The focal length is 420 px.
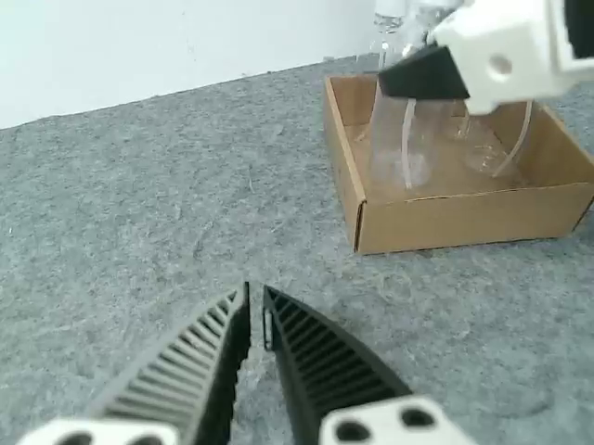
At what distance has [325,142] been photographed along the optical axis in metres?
0.43

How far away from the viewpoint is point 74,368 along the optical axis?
0.27m

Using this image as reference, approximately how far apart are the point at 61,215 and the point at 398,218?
0.29 metres

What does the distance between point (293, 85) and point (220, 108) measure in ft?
0.32

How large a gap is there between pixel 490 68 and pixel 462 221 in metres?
0.15

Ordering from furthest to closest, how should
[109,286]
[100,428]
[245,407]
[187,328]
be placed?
[109,286] > [245,407] > [187,328] > [100,428]

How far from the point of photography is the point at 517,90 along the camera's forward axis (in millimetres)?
153

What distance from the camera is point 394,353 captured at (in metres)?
0.26

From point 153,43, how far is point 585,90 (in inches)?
19.07

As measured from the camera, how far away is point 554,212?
0.29 m

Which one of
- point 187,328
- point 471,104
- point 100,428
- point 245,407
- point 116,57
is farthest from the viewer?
point 116,57

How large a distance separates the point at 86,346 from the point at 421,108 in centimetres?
28.6

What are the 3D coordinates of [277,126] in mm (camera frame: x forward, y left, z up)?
(452, 20, 106)

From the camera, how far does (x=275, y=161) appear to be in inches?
16.07

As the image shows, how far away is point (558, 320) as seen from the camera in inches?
10.59

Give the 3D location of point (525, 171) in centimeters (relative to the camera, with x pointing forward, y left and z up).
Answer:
(37.5, -20.6, 4.8)

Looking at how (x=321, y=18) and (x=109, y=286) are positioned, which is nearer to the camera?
(x=109, y=286)

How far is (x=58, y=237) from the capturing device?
349mm

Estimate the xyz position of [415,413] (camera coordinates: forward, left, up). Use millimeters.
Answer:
(77, -22, -34)

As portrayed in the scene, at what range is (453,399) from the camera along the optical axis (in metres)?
0.24

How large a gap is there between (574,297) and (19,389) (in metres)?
0.36

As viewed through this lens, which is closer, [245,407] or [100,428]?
[100,428]

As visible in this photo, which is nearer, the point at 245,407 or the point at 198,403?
the point at 198,403
